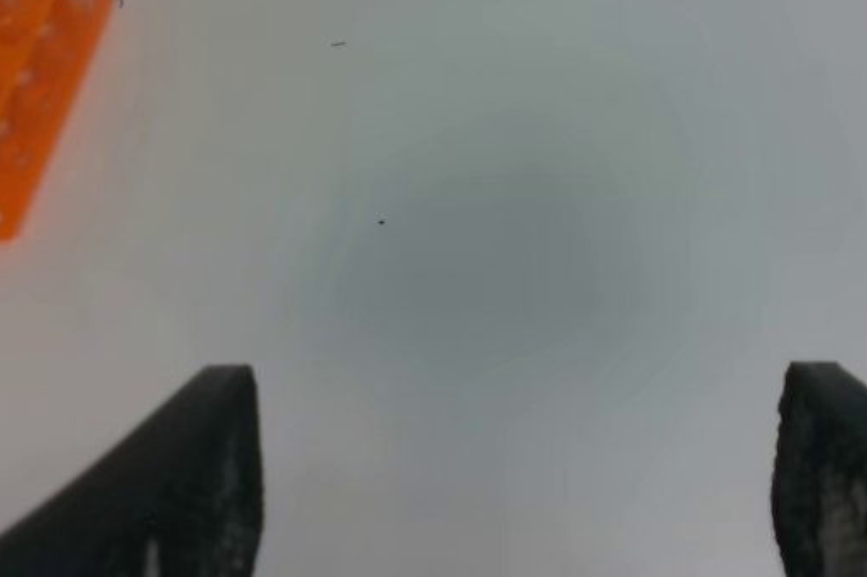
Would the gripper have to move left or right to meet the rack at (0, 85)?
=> Left
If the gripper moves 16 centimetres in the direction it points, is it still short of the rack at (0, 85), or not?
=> Yes
